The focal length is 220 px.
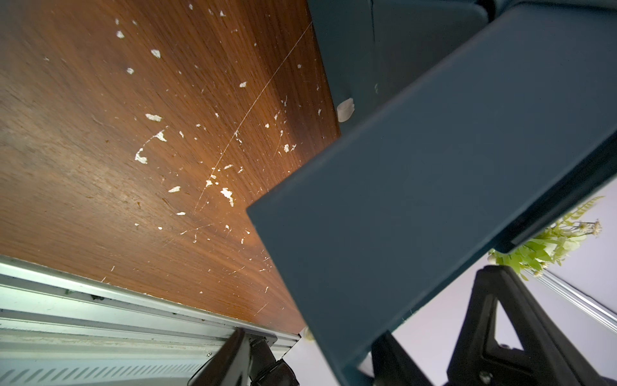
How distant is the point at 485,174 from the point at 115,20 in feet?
0.679

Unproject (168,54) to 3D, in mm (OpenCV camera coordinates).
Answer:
(-98, -102, 151)

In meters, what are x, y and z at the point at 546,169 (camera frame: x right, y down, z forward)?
(0.083, -0.013, 0.076)

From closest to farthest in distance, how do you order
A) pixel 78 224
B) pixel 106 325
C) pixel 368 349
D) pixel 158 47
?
pixel 368 349
pixel 158 47
pixel 78 224
pixel 106 325

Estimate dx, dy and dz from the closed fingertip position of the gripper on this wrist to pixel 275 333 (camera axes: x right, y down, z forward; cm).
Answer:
(-9.4, 27.5, 51.4)

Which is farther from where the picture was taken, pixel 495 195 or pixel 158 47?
pixel 158 47

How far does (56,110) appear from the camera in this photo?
133 millimetres

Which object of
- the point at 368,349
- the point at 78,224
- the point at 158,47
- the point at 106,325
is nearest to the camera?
the point at 368,349

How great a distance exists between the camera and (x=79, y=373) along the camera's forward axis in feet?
0.838

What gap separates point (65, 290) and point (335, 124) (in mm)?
327

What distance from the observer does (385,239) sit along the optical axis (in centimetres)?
7.5

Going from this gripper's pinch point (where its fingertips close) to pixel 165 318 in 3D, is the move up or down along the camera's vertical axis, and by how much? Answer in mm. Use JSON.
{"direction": "down", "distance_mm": 90}

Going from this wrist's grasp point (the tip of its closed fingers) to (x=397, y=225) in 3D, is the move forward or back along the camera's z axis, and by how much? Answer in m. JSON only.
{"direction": "back", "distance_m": 0.019}

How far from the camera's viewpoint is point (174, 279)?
0.268 metres

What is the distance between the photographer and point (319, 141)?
0.296 meters

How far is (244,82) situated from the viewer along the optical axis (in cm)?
19.3

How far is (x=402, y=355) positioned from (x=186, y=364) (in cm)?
47.3

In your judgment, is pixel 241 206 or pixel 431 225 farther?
pixel 241 206

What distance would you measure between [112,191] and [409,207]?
219mm

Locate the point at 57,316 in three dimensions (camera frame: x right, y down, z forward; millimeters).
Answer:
(-237, 93, 202)

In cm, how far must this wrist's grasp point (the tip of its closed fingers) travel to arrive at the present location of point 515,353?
15.5

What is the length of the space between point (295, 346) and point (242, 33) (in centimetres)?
80.1

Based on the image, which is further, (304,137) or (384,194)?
(304,137)

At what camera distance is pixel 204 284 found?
30.9cm

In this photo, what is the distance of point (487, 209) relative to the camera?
0.242 feet

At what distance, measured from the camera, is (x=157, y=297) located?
26.6 cm

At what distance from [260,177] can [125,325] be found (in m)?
0.234
